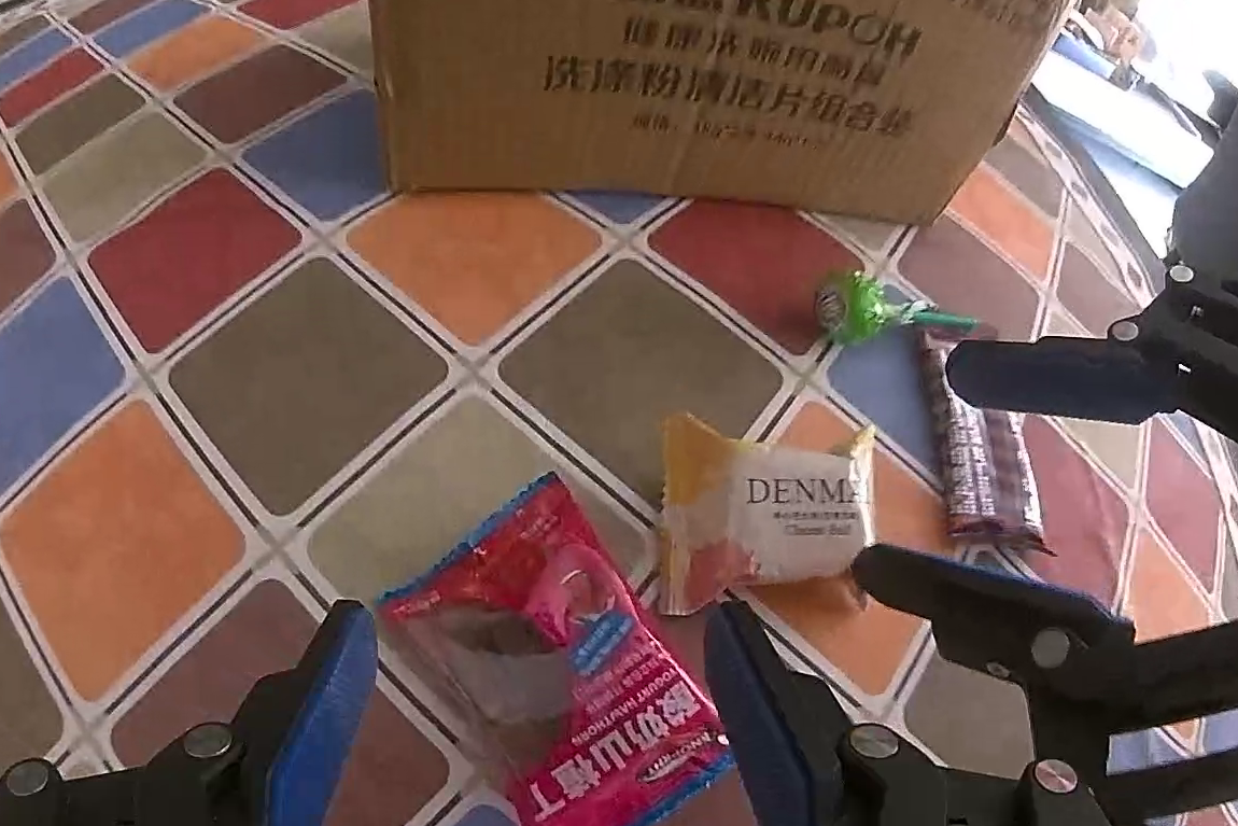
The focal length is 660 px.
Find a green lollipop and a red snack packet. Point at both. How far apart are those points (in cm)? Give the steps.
Green lollipop: pixel (856, 306), depth ≈ 18.9 cm
Red snack packet: pixel (592, 729), depth ≈ 13.2 cm
Difference in the image plane ≈ 13.7 cm
Depth difference = 18.9 − 13.2 = 5.7 cm
Distance = √(difference in the image plane² + depth difference²) = √(13.7² + 5.7²) = 14.8 cm
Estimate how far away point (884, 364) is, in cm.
20.6
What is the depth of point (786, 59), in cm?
17.1
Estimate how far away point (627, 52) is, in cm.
17.1
